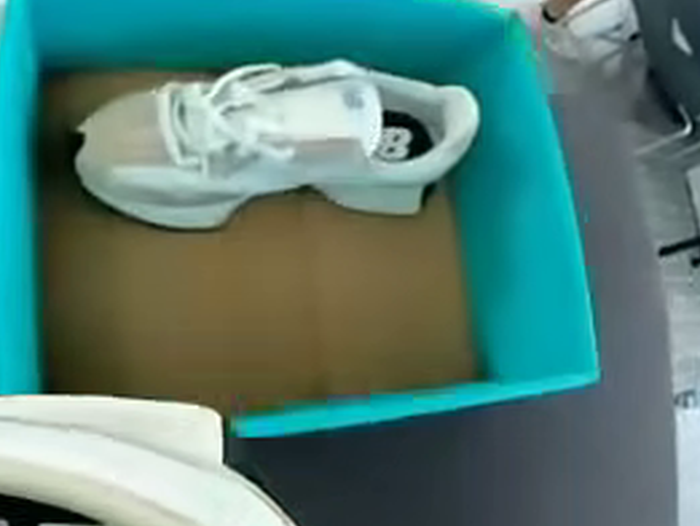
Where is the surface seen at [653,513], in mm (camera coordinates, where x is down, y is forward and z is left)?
(279, 552, -366)

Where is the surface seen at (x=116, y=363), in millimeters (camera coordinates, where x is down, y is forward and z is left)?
(67, 368, 164)

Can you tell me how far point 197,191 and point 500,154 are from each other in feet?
0.800

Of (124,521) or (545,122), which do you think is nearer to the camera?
(124,521)

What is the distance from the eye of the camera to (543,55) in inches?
71.49

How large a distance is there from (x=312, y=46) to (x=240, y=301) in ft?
0.707

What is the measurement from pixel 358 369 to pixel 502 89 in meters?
0.259

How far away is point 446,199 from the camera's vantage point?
51.2cm

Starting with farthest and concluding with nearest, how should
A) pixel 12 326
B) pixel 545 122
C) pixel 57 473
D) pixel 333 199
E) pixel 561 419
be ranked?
pixel 561 419 → pixel 333 199 → pixel 545 122 → pixel 12 326 → pixel 57 473

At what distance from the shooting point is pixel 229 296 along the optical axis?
0.413 metres

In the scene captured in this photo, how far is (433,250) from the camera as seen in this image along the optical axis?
0.493 meters

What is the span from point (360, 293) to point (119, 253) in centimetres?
19.1

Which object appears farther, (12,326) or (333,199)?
(333,199)

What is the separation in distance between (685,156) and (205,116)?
2336 millimetres

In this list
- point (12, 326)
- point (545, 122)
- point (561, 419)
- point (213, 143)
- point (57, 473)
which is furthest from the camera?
point (561, 419)

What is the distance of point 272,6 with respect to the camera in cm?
38.2

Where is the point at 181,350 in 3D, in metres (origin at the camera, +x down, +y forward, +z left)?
(0.060, 0.389, 0.121)

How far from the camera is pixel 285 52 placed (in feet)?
1.455

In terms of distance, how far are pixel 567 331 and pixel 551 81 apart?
64.96 inches

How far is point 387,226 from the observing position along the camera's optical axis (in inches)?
18.91

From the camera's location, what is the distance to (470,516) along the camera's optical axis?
45.4 centimetres

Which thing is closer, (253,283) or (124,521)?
(124,521)

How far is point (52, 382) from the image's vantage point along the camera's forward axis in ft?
1.136
